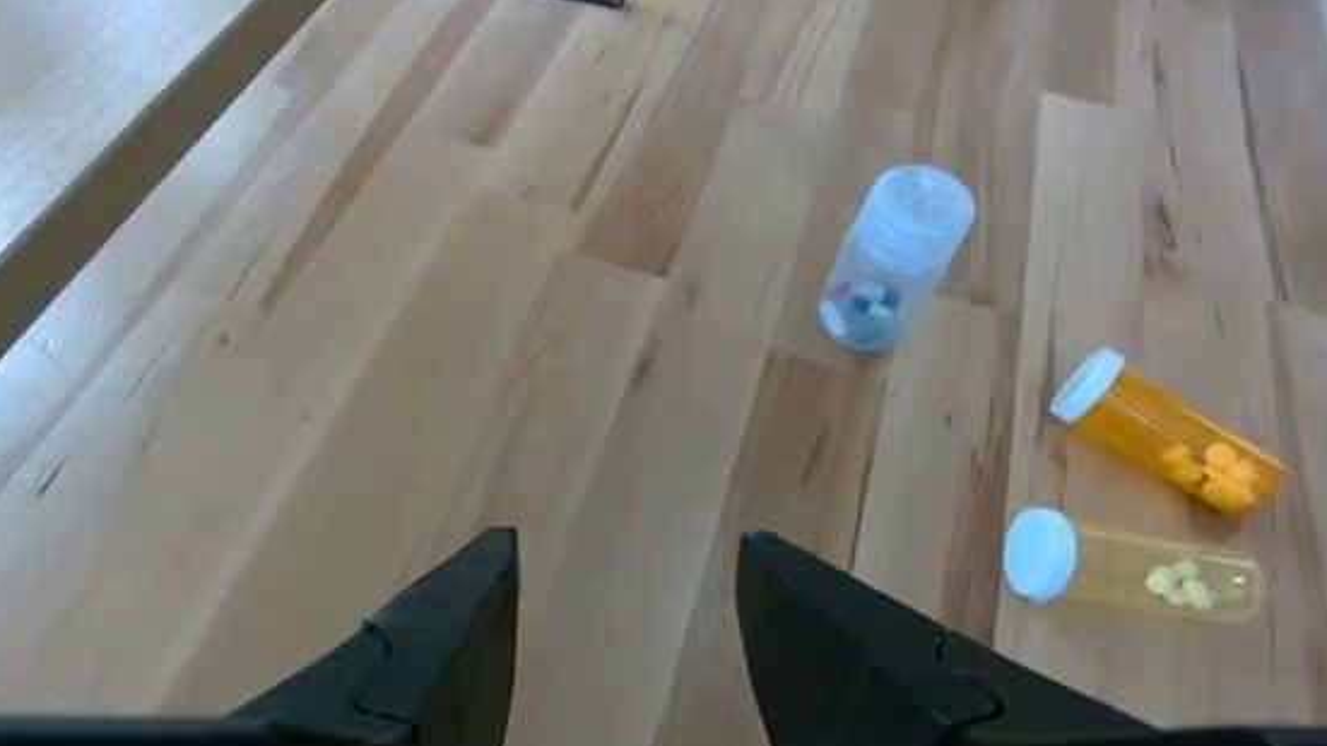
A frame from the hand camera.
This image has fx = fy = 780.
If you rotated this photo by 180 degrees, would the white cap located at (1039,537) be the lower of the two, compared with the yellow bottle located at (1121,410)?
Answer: No.
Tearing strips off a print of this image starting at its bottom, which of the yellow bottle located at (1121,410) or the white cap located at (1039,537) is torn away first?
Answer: The white cap.
